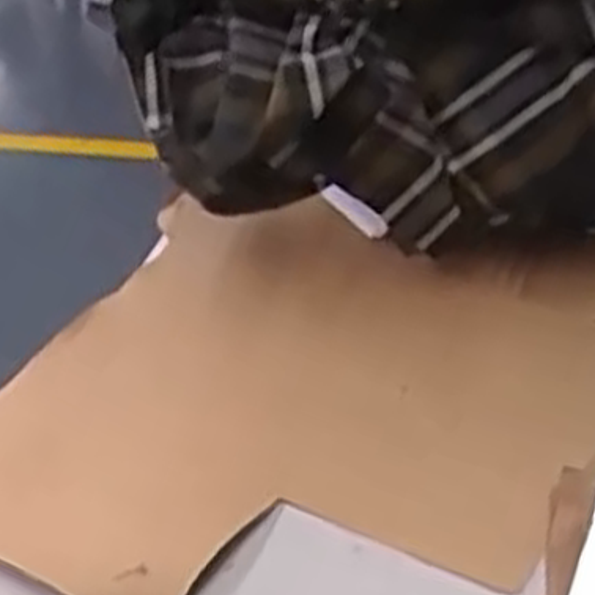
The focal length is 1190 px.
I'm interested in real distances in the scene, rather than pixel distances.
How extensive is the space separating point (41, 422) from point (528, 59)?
336 mm

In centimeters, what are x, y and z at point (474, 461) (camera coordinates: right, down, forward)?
(9.9, 9.2, 66.1)

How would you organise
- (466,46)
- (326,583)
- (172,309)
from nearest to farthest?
(326,583) → (466,46) → (172,309)

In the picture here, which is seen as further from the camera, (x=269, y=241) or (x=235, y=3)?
(x=269, y=241)

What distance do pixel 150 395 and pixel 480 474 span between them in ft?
0.651

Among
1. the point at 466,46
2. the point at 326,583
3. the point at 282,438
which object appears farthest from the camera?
the point at 282,438

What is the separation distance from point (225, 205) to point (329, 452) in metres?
0.167

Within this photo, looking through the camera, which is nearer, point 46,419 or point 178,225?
point 46,419

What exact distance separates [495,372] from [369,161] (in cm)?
14.3

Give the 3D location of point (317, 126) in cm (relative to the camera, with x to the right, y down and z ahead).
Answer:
(1.1, -9.6, 68.4)

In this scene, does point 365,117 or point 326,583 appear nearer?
point 326,583

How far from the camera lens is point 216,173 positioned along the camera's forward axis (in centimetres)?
69.6

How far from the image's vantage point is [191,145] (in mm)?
693

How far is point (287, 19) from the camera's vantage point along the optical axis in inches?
26.58

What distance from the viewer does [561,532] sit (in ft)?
1.848

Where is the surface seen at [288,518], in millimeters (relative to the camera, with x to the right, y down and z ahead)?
(-4, 110, 591)

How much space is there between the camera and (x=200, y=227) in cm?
80.2

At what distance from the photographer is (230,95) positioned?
2.250 feet

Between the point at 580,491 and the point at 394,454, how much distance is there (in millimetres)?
119

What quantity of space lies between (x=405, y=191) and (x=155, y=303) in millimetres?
178

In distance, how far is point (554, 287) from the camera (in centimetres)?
71.4

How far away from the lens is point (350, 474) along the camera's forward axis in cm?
65.6

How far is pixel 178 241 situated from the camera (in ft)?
2.603
